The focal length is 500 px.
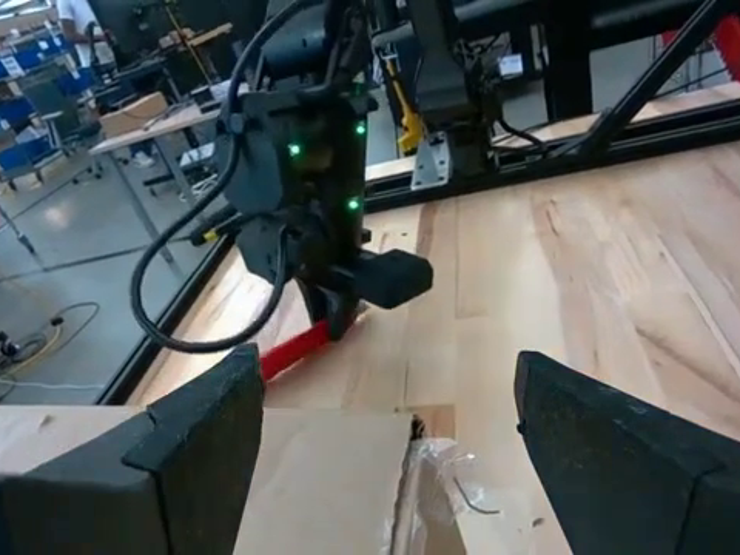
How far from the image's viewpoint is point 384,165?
0.758 meters

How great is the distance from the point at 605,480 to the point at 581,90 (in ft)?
3.779

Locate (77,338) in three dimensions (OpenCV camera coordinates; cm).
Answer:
(-148.0, 30.9, 244.1)

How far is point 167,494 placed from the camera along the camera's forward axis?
5.9 centimetres

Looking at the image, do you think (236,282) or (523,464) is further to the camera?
(236,282)

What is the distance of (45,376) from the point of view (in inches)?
87.07

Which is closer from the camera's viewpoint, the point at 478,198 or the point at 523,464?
the point at 523,464

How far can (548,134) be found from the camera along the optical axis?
2.329 feet

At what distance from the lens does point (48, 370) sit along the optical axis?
225.6 cm

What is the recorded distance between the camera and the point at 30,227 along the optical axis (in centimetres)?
424.3

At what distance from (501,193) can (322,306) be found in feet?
0.996

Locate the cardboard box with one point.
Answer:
[322, 475]

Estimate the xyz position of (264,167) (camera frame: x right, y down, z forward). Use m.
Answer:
(-0.068, -0.071, 0.318)

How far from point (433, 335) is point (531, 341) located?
0.277 feet

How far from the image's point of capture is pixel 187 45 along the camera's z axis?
339.1cm

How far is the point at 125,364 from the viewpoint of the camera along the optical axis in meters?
0.528

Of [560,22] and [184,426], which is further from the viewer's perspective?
[560,22]

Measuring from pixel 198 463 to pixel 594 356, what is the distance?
370 mm
